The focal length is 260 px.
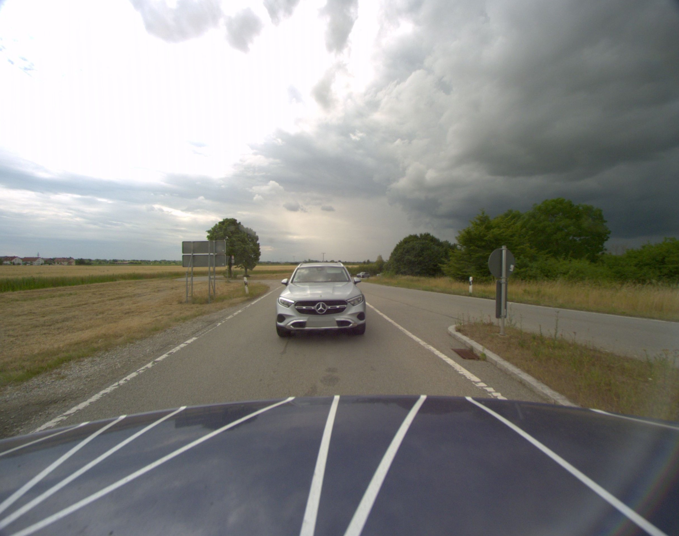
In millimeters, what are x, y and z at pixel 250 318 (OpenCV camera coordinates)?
(-2897, 1627, 8290)

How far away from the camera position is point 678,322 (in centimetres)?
783

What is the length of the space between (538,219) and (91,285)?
135 ft

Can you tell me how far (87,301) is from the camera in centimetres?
1276

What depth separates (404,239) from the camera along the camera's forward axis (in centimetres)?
5067

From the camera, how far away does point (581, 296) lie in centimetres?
1271

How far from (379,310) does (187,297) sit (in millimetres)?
11094

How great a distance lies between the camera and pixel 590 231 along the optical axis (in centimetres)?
2134

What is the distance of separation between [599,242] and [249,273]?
164ft

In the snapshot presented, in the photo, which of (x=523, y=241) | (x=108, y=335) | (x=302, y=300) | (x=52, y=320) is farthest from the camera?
(x=523, y=241)

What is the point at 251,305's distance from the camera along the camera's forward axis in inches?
425

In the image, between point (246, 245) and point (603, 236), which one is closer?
point (603, 236)

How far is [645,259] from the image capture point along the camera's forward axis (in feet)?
53.0

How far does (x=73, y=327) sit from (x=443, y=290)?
56.0 ft

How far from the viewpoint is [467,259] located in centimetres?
2383

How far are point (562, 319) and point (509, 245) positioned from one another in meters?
15.4

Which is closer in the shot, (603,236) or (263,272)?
(603,236)

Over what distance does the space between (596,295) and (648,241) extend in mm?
11809

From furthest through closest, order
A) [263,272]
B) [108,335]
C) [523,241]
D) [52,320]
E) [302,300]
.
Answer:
[263,272] > [523,241] > [52,320] > [108,335] > [302,300]

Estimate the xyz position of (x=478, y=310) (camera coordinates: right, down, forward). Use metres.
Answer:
(5.12, 1.57, 9.48)

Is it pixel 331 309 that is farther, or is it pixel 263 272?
pixel 263 272

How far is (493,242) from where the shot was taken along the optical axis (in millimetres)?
21457

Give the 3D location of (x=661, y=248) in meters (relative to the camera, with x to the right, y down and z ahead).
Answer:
(20.74, -1.25, 16.66)
